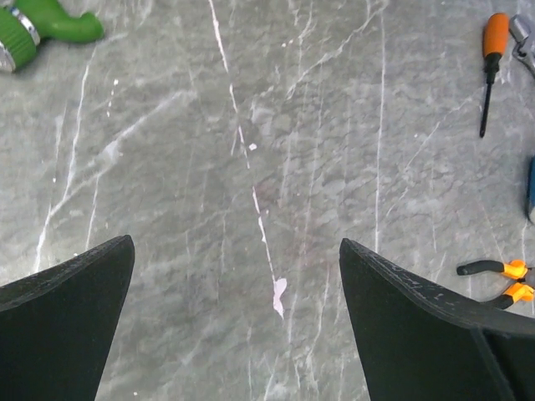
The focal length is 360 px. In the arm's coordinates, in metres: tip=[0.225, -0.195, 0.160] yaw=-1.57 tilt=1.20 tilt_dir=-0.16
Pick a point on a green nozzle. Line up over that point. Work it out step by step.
Green nozzle: pixel (6, 31)
Where the gripper would land: (169, 274)
Error right in the image: about -0.129 m
Error up in the image: about 0.153 m
Image right, in the arm's axes = (cos(yaw), sin(yaw)) = (cos(-1.57), sin(-1.57)) = (0.001, -1.000)
Image up, in the arm's axes = (-sin(yaw), cos(yaw)) = (1.000, 0.001)
Move = error right * image right + error up * image up = -0.129 * (0.001, -1.000) + 0.153 * (1.000, 0.001) = (0.153, 0.129) m
New position = tip + move = (0.225, -0.195) + (0.153, 0.129) = (0.378, -0.066) m
Length of the move = sqrt(0.153^2 + 0.129^2) = 0.200 m
Lined up before the move (within 0.02 m)? 0.200 >= 0.02, so no
